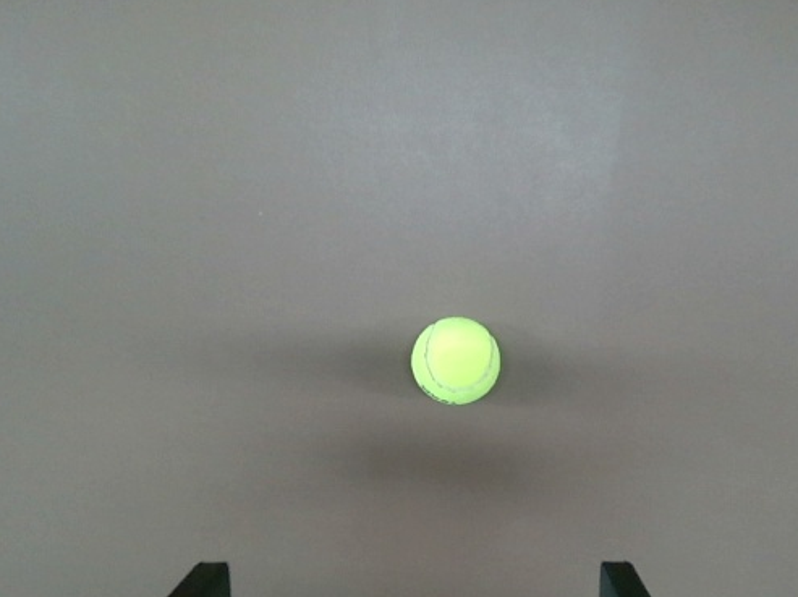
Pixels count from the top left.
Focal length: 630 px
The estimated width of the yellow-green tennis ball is 6.5 cm.
